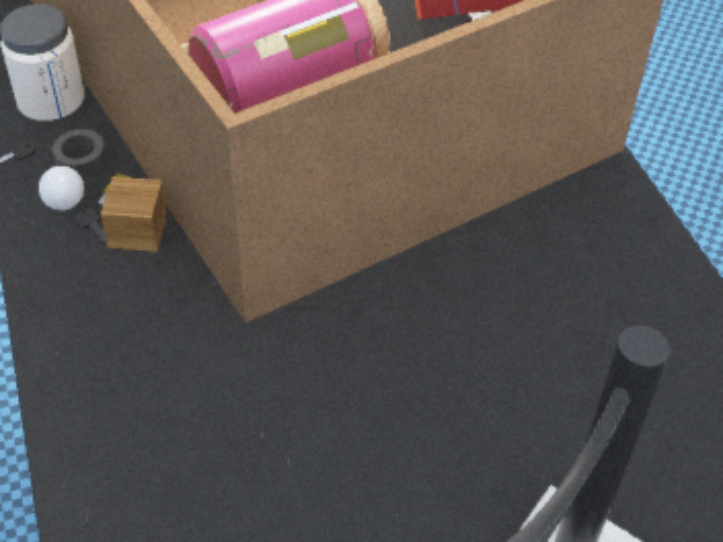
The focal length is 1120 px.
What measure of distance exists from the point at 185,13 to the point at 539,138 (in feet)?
1.419

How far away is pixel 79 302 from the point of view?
3.053 ft

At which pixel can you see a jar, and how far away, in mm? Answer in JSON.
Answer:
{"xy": [42, 62], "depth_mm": 1010}

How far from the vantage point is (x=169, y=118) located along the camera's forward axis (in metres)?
0.875

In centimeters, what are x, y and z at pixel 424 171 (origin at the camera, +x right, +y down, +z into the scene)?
(5.1, -8.1, 91.1)

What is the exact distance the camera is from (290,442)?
852 millimetres

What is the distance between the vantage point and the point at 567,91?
944 millimetres

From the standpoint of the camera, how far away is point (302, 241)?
887mm

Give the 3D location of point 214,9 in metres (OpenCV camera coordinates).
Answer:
(-0.158, -0.283, 1.184)

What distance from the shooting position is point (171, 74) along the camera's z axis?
32.32 inches

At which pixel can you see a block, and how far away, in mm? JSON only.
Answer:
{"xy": [134, 214], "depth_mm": 936}

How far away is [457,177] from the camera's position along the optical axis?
0.943 meters

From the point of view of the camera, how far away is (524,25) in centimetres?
85.1

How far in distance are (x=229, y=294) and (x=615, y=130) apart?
0.384 m
